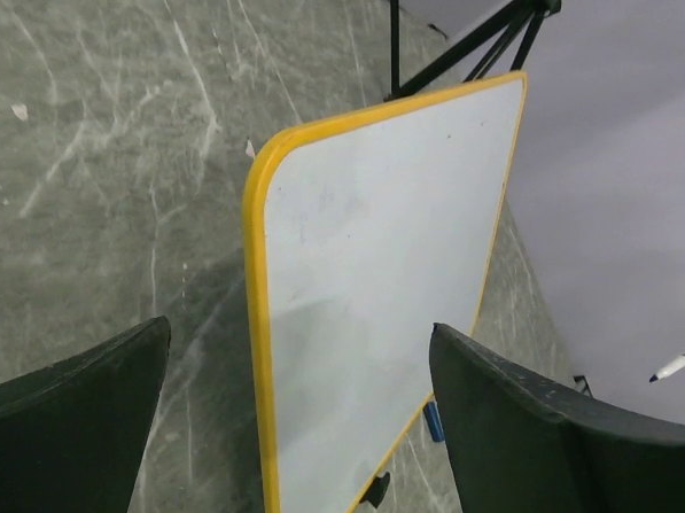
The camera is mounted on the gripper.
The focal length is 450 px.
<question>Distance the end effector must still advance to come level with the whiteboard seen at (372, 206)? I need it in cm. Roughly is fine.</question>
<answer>Something like 8cm.</answer>
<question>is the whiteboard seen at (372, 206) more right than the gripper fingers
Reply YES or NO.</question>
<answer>YES</answer>
